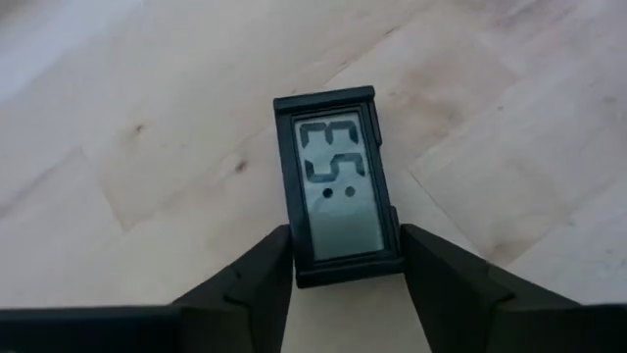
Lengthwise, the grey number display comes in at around 60 mm.
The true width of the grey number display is 32 mm.
